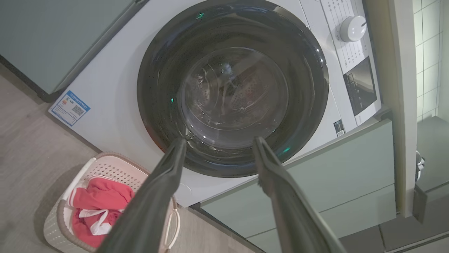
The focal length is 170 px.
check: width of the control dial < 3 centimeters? no
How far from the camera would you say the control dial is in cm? 38.7
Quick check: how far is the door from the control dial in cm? 31.6
